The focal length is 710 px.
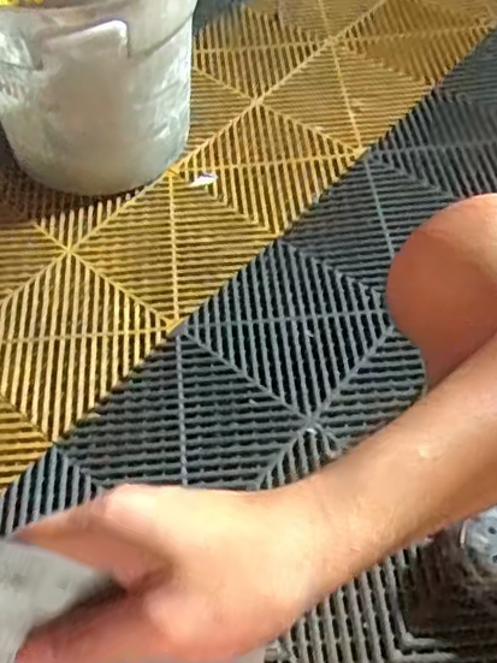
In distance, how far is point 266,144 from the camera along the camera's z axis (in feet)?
3.293

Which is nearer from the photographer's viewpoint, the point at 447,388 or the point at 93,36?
the point at 447,388

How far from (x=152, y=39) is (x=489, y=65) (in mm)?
545

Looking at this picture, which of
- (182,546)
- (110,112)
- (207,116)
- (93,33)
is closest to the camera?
(182,546)

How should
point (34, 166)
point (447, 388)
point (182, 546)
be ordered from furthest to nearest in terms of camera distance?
point (34, 166)
point (447, 388)
point (182, 546)

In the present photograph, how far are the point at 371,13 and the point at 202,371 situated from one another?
679 mm

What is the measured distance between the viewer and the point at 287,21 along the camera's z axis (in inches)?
43.34

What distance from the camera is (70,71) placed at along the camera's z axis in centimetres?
74.3

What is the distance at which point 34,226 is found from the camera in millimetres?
908

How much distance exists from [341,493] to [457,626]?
0.449 meters

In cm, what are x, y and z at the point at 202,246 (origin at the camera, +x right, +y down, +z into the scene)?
(-5.9, -11.0, 90.5)

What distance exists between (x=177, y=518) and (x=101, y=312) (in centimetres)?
60.2

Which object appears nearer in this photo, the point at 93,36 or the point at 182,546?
the point at 182,546

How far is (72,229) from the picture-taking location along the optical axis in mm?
907

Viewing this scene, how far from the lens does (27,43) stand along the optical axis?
0.709 m

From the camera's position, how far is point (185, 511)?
10.56 inches

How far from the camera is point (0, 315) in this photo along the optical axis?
2.724 ft

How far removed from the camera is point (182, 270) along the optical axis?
0.883 m

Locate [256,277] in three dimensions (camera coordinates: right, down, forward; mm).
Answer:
(10, -67, 876)

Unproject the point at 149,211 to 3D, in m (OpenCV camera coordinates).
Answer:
(-0.132, -0.160, 0.928)

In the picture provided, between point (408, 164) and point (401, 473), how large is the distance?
75.2 centimetres

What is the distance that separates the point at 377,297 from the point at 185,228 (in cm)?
26.1
